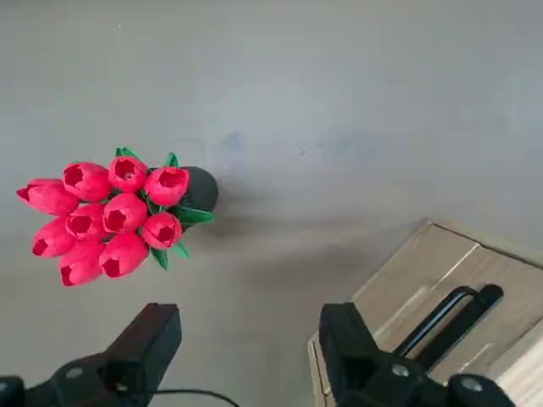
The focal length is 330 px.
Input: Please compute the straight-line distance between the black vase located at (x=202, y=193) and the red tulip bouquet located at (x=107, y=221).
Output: 22.2 cm
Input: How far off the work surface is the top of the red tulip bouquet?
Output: 34.9 cm
